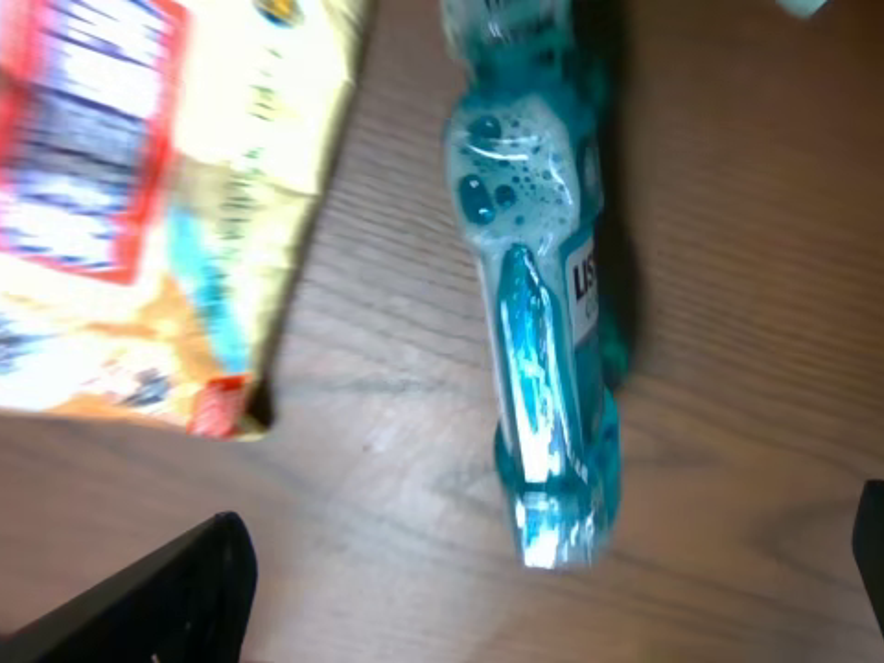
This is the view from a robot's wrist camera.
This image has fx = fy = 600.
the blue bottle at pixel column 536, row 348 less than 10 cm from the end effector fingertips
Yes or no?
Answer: Yes.
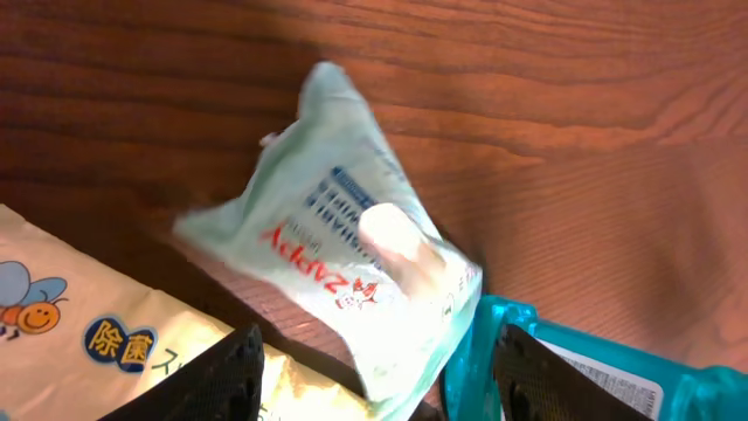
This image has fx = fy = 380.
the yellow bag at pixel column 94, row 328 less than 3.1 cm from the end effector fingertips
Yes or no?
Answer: No.
